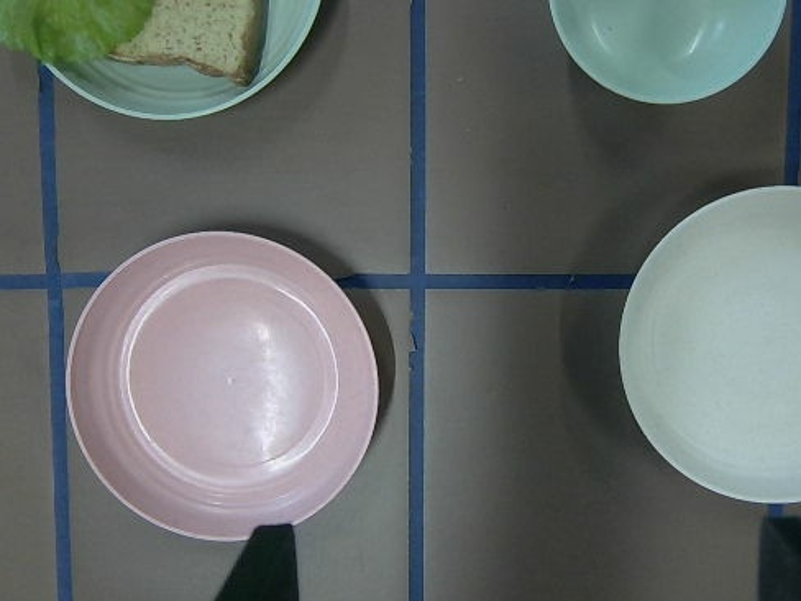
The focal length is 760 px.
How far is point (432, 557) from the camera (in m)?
0.524
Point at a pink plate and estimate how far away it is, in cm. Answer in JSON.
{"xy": [222, 385], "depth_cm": 51.5}
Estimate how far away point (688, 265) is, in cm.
48.7
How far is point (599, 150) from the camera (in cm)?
49.8
